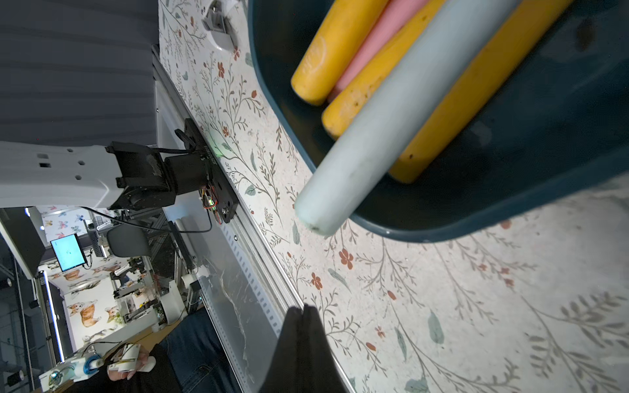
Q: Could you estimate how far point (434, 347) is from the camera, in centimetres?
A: ~17.2 cm
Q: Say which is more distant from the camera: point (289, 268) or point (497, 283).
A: point (289, 268)
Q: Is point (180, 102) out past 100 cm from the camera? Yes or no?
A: no
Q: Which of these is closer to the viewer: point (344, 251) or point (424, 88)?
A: point (424, 88)
